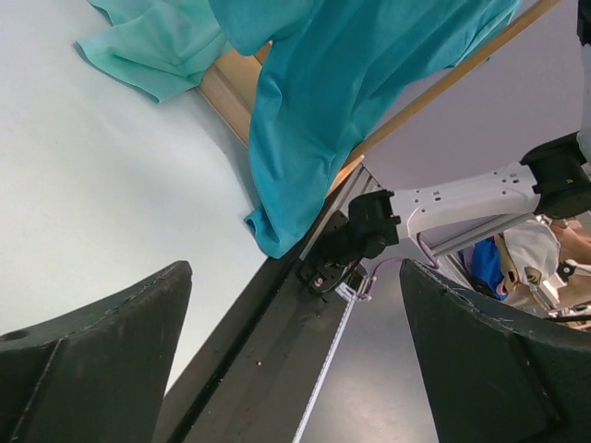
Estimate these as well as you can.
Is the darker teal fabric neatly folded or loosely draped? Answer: Loosely draped
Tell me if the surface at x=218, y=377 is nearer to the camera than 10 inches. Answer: Nope
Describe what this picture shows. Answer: Between two dark gripper fingers, teal fabric lies over a tan box-like object at the edge of a white tabletop, with a white and black robot arm and a cluttered pile of items off to the right.
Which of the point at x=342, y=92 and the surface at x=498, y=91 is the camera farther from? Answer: surface at x=498, y=91
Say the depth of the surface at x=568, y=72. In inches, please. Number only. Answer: 24.4
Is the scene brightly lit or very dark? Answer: Brightly lit
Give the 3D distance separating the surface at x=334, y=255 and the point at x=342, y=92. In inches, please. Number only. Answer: 10.2
